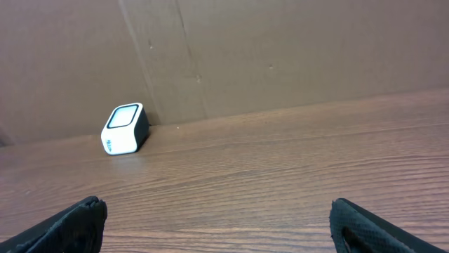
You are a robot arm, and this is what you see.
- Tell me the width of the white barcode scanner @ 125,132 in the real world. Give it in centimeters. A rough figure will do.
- approx. 12cm
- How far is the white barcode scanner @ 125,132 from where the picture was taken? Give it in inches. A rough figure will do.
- approx. 21in
